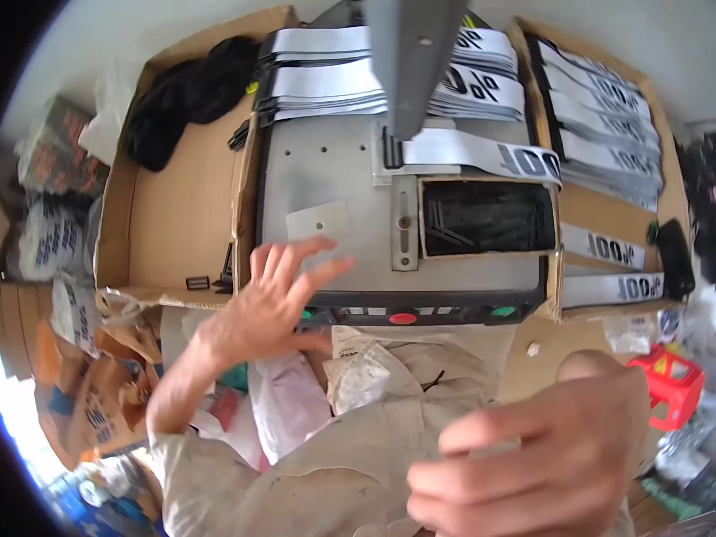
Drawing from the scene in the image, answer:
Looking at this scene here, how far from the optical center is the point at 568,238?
14.23 inches

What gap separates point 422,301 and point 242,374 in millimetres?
931

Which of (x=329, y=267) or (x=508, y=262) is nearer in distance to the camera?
(x=329, y=267)

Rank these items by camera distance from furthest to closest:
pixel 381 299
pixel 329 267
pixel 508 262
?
1. pixel 381 299
2. pixel 508 262
3. pixel 329 267

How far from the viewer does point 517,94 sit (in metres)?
0.258

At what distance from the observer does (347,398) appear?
0.454 m

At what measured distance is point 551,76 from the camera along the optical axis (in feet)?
0.904

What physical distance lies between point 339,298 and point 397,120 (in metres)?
0.243

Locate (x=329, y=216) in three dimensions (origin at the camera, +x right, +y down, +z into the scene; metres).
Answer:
(-0.035, -0.062, 0.328)

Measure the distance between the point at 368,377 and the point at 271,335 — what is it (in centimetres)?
25.0

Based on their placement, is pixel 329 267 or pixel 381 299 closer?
pixel 329 267

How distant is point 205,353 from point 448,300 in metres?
0.293

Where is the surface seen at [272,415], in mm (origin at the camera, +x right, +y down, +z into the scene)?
(-255, 413, 676)

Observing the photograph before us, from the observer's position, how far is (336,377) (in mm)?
468

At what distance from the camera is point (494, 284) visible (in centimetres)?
30.2

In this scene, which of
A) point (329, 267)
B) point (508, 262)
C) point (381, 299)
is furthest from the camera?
point (381, 299)

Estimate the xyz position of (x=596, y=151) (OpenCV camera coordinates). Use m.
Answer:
(0.383, -0.198, 0.293)

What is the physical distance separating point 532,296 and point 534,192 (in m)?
0.141

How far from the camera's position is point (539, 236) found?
0.292 metres

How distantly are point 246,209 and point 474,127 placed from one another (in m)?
0.341

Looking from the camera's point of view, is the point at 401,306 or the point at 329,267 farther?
the point at 401,306

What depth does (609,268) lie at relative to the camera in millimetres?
339

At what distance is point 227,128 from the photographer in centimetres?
42.2
